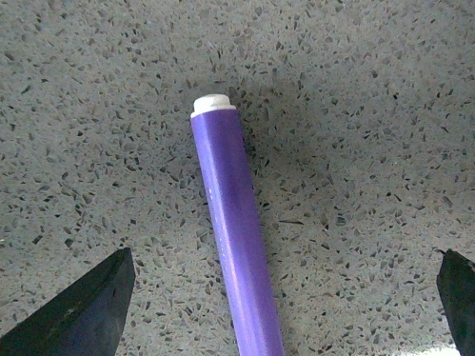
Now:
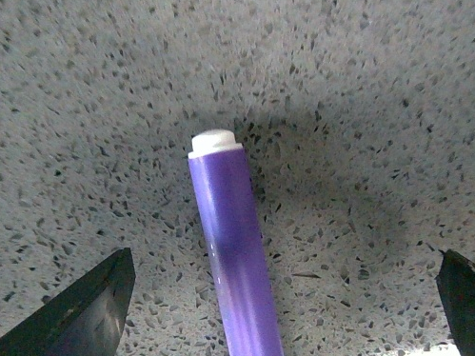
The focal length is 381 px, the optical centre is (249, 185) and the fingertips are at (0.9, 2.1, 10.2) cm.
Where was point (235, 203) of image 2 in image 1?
[232, 162]
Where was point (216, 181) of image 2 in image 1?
[216, 143]
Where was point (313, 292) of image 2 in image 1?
[297, 236]
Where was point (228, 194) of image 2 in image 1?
[226, 155]
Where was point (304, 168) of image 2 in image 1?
[288, 130]
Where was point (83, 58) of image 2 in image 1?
[102, 36]
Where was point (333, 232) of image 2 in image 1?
[314, 184]
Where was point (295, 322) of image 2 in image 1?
[282, 262]
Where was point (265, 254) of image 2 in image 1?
[256, 203]
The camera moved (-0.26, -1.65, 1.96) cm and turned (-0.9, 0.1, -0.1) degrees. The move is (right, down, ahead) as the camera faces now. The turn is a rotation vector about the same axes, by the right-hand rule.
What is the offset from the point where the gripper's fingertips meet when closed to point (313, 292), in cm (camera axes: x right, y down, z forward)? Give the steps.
Match in image 1: (297, 236)
Lens distortion: small
Without the rotation = (297, 236) rotated by (0.9, -0.1, 0.1) degrees = (296, 230)
Parallax in y = 230 − 292 = -62 px
Pixels from centre = 230 − 185 = 45 px
Depth = (focal length × move down − pixels from centre × move ahead) ÷ parallax = (381 × (-1.65) − 45 × 1.96) ÷ (-62) = (-628.65 − 88.2) ÷ (-62) = -716.85 ÷ (-62) = 11.6 cm
Right of the camera = (x − centre x) × depth ÷ focal length = (313 − 249) × 11.6 ÷ 381 = 1.9 cm
Down from the camera = (y − centre y) × depth ÷ focal length = (292 − 185) × 11.6 ÷ 381 = 3.3 cm
Offset = (right, down, depth) − fingertips = (1.9, 3.3, 11.6) − (0.9, 2.1, 10.2) = (1.0, 1.2, 1.4) cm
Is that point where the fingertips would close? maybe
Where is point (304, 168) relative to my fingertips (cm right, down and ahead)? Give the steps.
Match in image 1: (288, 130)
Lens distortion: small
Without the rotation = (288, 130) rotated by (0.9, -0.1, 0.1) degrees = (288, 124)
Parallax in y = 124 − 168 = -44 px
Pixels from centre = 124 − 185 = -61 px
Depth = (focal length × move down − pixels from centre × move ahead) ÷ parallax = (381 × (-1.65) − (-61) × 1.96) ÷ (-44) = (-628.65 − (-119.56)) ÷ (-44) = -509.09 ÷ (-44) = 11.6 cm
Right of the camera = (x − centre x) × depth ÷ focal length = (304 − 249) × 11.6 ÷ 381 = 1.7 cm
Down from the camera = (y − centre y) × depth ÷ focal length = (168 − 185) × 11.6 ÷ 381 = -0.5 cm
Offset = (right, down, depth) − fingertips = (1.7, -0.5, 11.6) − (0.9, 2.1, 10.2) = (0.8, -2.6, 1.4) cm
Is that point where the fingertips would close? no
